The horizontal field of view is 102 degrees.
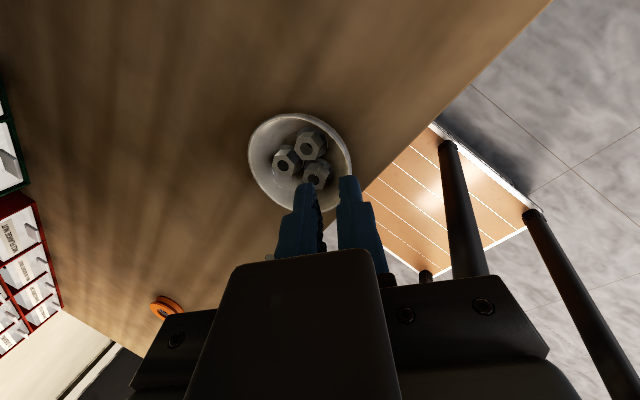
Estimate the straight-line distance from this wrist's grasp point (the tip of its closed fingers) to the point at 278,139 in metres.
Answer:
0.09

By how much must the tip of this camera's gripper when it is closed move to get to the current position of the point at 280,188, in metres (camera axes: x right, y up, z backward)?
(-0.041, 0.009, -0.075)

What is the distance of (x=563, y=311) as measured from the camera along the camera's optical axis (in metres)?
1.33

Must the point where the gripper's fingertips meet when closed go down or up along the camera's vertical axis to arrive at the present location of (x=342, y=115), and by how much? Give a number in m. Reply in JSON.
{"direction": "up", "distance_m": 0.063}

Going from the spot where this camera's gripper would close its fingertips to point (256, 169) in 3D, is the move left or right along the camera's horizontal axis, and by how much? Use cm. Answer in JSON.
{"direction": "left", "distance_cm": 5.9}

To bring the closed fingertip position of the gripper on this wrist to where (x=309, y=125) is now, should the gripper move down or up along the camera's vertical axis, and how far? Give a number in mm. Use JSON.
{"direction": "up", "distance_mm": 56}

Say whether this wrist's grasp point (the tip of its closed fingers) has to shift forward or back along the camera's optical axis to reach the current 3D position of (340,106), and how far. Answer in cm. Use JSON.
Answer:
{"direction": "forward", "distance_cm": 3.6}

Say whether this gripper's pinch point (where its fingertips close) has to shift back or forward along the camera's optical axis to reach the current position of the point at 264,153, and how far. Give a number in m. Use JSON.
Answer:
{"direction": "forward", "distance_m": 0.062}

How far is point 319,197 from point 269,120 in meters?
0.08

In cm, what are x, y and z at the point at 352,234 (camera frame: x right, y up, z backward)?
(1.3, -1.4, -10.6)

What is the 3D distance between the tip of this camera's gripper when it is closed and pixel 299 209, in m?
0.03

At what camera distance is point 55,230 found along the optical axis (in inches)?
18.62

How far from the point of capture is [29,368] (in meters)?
1.27

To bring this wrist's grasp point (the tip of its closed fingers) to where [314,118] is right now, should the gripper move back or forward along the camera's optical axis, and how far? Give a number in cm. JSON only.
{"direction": "forward", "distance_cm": 2.2}

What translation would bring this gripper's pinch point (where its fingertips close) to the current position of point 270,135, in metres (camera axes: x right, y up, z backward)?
(-0.046, 0.051, -0.052)

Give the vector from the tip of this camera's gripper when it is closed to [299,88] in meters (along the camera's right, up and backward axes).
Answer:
(-0.021, 0.083, -0.038)

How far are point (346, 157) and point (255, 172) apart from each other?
8.0 centimetres

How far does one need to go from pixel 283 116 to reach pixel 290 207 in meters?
0.08

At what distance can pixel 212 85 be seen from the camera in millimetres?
217

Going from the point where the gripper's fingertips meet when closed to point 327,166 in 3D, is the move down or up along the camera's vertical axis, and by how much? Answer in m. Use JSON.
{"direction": "up", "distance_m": 0.027}
